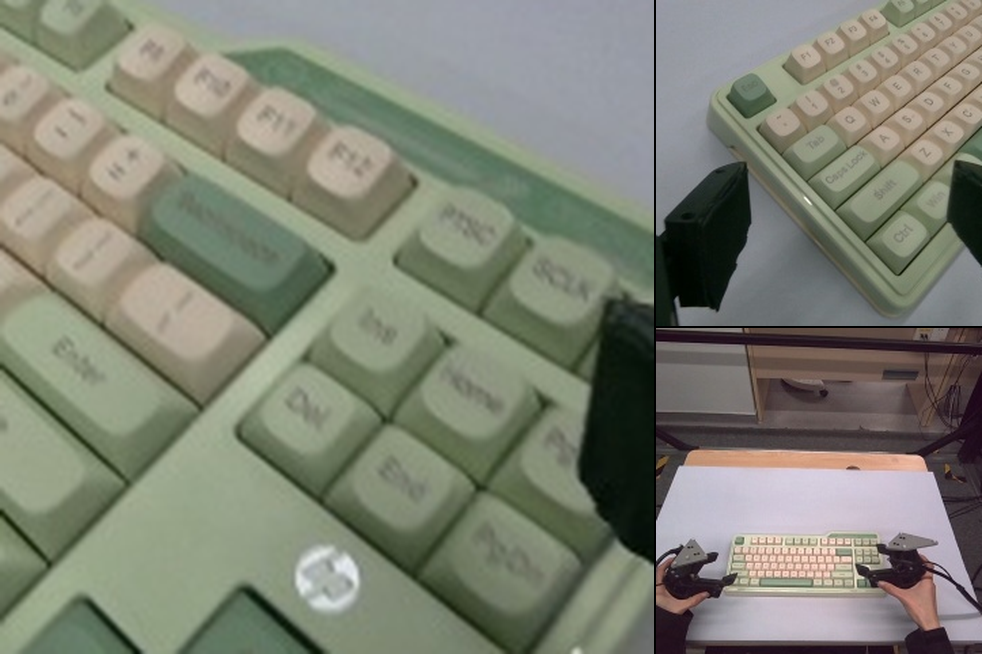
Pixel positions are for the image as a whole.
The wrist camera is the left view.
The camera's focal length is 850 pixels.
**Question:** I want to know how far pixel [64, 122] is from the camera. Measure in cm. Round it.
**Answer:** 18

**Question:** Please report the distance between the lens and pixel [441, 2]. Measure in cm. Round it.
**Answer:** 26

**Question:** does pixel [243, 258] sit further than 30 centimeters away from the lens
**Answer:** No

